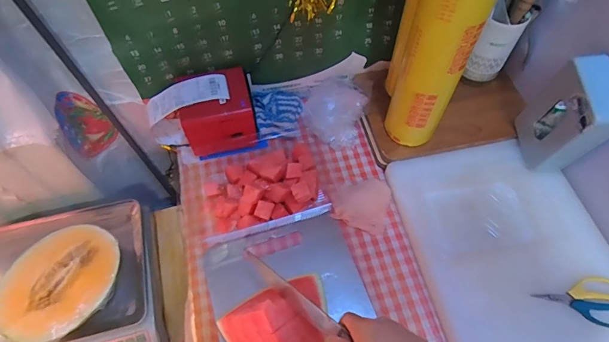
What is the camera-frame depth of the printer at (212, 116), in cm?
72.8
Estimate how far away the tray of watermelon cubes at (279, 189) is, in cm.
69.4
